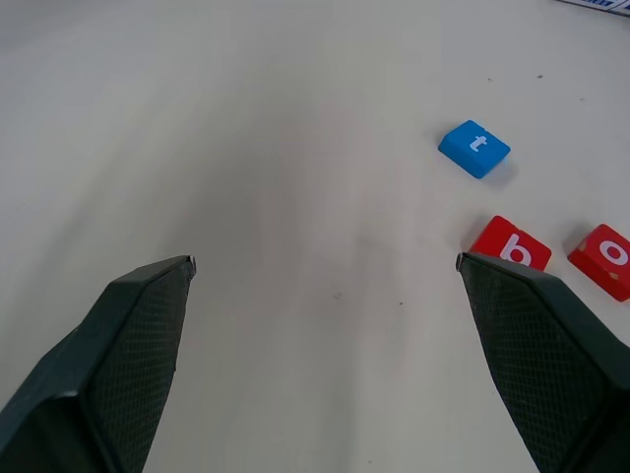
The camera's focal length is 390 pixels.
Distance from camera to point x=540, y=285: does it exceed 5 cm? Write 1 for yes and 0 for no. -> 1
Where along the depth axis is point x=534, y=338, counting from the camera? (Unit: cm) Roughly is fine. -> about 7 cm
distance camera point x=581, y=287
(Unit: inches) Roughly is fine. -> about 7 in
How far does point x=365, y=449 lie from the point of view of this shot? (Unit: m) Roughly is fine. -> about 0.13 m
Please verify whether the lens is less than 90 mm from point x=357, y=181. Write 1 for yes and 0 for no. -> 0
